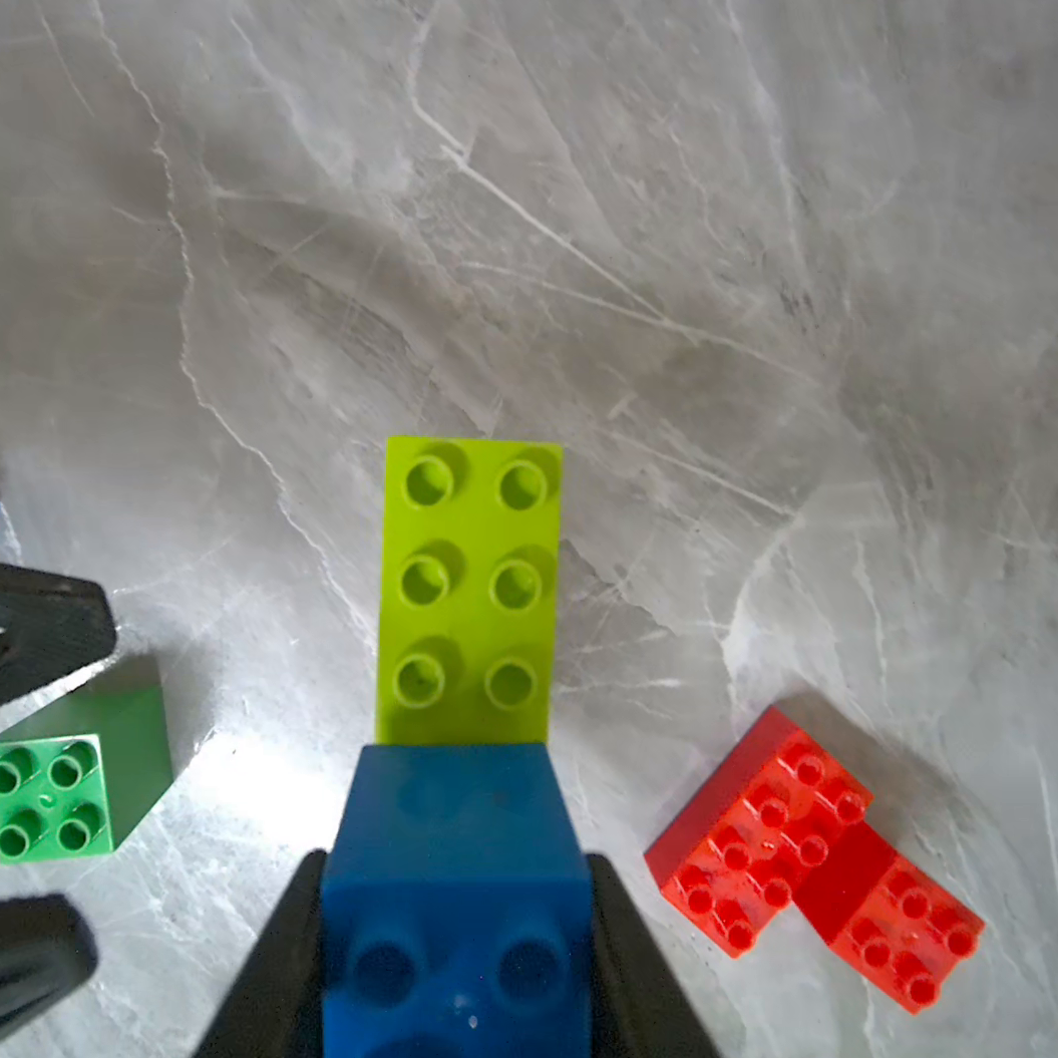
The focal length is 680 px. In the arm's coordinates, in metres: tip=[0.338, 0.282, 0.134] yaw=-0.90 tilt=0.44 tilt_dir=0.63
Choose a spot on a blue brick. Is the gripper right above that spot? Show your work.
Blue brick: pixel (450, 803)
Where the gripper would land: (461, 893)
Error right in the picture ≈ -0.002 m
Error up in the picture ≈ 0.010 m
Picture right, in the arm's axes = (cos(yaw), sin(yaw)) = (cos(-0.90), sin(-0.90)) = (0.622, -0.783)
Picture up, in the arm's axes = (-sin(yaw), cos(yaw)) = (0.783, 0.622)
Move = error right · picture right + error up · picture up = -0.002 · (0.622, -0.783) + 0.010 · (0.783, 0.622) = (0.007, 0.008) m
Goal = tip + move = (0.338, 0.282) + (0.007, 0.008) = (0.345, 0.290) m
Length of the move = √(0.007² + 0.008²) = 0.011 m
Lined up (within 0.02 m)? 0.011 < 0.02, so yes
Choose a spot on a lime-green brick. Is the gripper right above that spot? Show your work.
Lime-green brick: pixel (472, 585)
Where the gripper would land: (461, 893)
Error right in the picture ≈ 0.001 m
Error up in the picture ≈ 0.037 m
Picture right, in the arm's axes = (cos(yaw), sin(yaw)) = (cos(-0.90), sin(-0.90)) = (0.622, -0.783)
Picture up, in the arm's axes = (-sin(yaw), cos(yaw)) = (0.783, 0.622)
Move = error right · picture right + error up · picture up = 0.001 · (0.622, -0.783) + 0.037 · (0.783, 0.622) = (0.030, 0.022) m
Goal = tip + move = (0.338, 0.282) + (0.030, 0.022) = (0.368, 0.304) m
Length of the move = √(0.030² + 0.022²) = 0.037 m
Lined up (within 0.02 m)? 0.037 ≥ 0.02, so no
